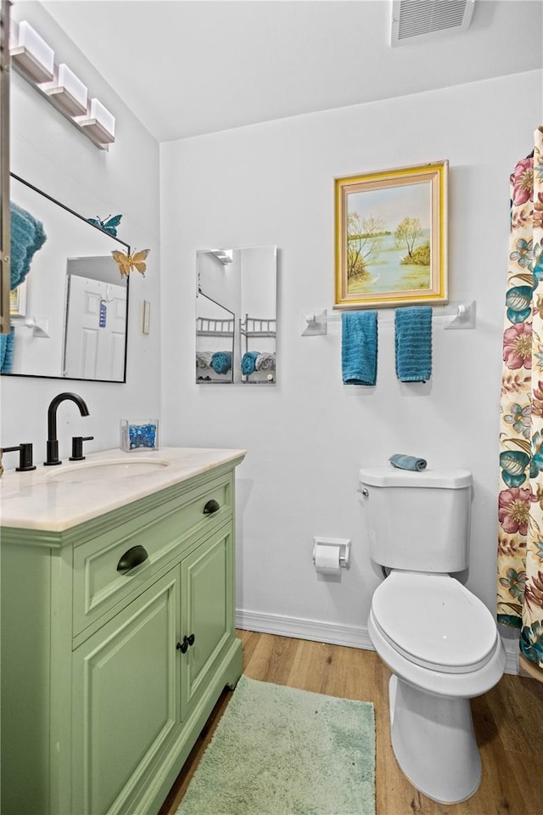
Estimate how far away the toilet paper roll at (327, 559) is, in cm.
182.7
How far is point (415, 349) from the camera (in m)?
1.688
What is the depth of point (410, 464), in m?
1.694
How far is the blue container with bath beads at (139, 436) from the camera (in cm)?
169.3
